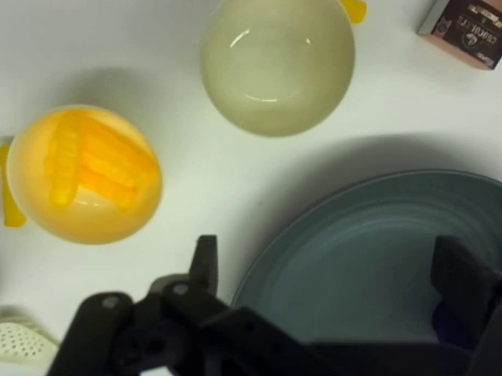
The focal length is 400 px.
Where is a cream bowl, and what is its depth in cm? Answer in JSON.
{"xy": [276, 70], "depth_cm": 24.3}
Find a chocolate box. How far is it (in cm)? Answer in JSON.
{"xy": [478, 30], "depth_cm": 22.9}
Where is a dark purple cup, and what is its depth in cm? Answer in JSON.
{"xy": [448, 327], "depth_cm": 29.8}
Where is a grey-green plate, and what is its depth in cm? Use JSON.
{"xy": [359, 240], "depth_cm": 29.1}
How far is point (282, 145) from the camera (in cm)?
26.2
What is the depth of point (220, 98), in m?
0.240
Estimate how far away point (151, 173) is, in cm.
22.9
